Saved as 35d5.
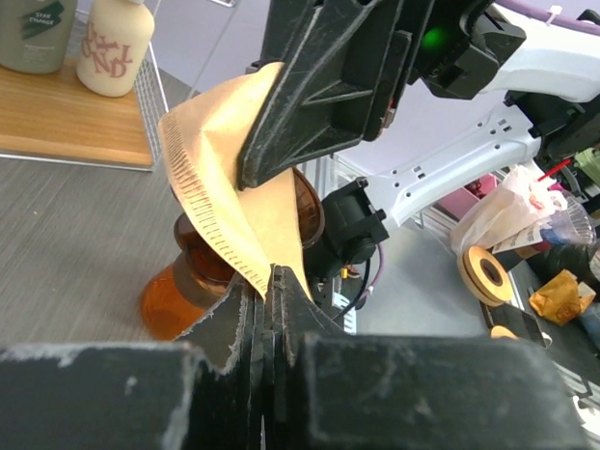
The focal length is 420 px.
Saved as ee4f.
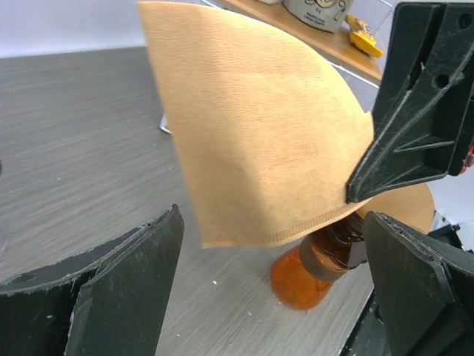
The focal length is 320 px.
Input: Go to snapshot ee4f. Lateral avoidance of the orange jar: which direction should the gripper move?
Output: left
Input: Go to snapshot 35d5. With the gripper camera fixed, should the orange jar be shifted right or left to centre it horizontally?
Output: right
